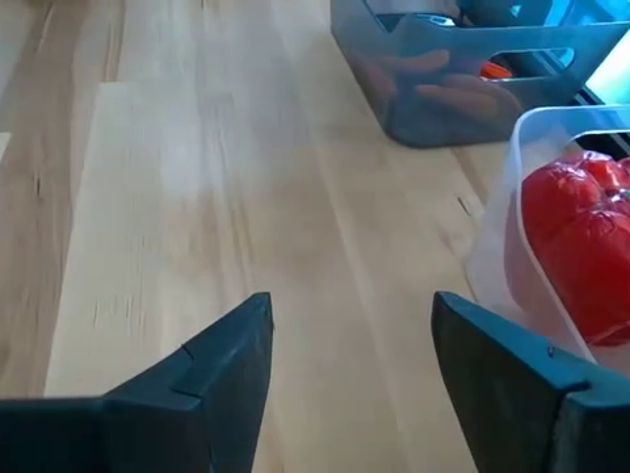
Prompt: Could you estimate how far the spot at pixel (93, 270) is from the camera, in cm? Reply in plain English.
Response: The distance from the camera to the spot at pixel (93, 270) is 20.0 cm.

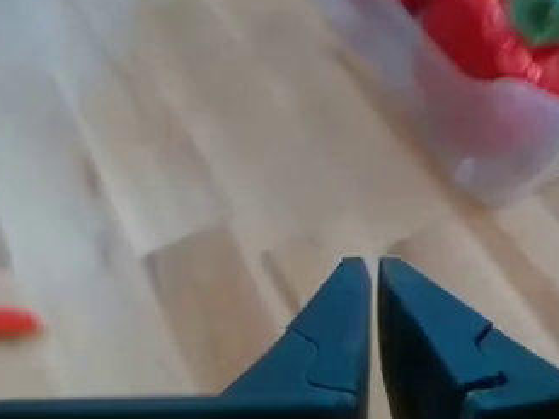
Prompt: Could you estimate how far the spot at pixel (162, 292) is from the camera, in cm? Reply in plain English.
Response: The distance from the camera to the spot at pixel (162, 292) is 22.7 cm.

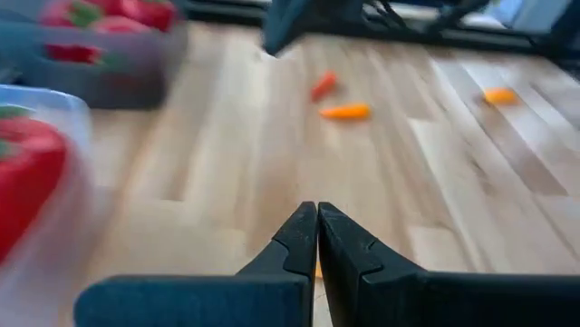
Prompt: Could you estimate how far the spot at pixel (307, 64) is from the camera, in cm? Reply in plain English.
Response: The distance from the camera to the spot at pixel (307, 64) is 39.4 cm.

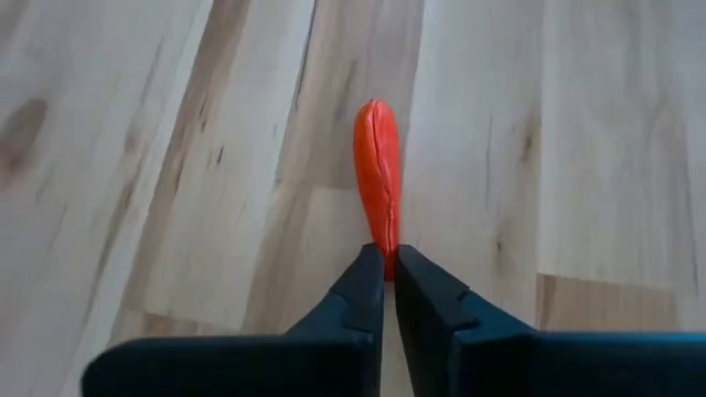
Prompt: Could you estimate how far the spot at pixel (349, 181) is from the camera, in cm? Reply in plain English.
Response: The distance from the camera to the spot at pixel (349, 181) is 12.3 cm.

